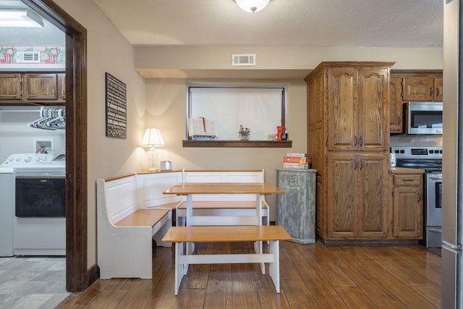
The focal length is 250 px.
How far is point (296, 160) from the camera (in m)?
3.355
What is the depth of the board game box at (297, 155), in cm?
339.8
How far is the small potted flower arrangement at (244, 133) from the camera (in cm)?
385.2
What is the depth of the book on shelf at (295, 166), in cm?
334.0
